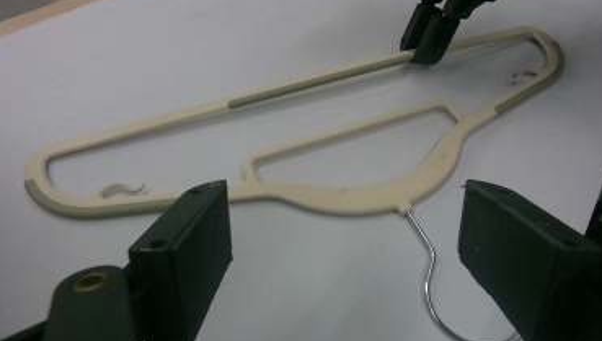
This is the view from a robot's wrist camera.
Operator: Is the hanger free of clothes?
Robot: Yes, there are no clothes on the hanger.
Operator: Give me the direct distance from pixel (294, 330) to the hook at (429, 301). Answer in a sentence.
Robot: The straight-line distance between pixel (294, 330) and the hook at (429, 301) is 67mm.
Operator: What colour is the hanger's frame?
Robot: The hanger's frame is beige.
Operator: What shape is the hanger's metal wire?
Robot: It is curved like a hook.
